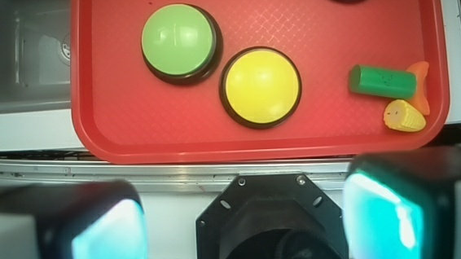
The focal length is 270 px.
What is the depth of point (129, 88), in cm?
29.2
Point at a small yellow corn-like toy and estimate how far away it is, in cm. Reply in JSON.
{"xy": [404, 117], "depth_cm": 27.3}
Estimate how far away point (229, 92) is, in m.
0.265
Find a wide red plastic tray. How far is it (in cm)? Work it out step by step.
Position in the image: (252, 138)
Endpoints: (72, 32), (443, 32)
Size in pixels = 443 - 72 = 371 px
Physical size ≈ 41.0 cm
Distance = focal length · physical size / size in pixels = 270 · 41.0 / 371 = 29.8 cm
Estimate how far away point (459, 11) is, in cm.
31.1
